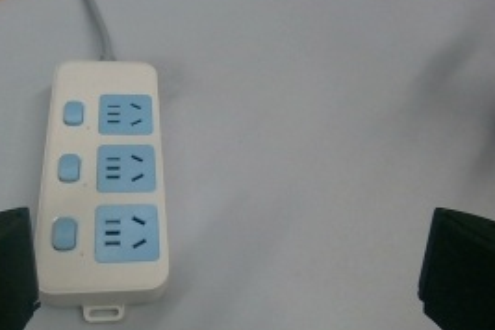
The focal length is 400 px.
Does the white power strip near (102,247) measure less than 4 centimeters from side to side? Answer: no
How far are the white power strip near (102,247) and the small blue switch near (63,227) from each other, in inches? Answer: The distance is about 1 inch.
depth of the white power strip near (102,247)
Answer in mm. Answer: 218 millimeters, roughly.
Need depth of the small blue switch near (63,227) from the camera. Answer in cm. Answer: That's 22 centimeters.
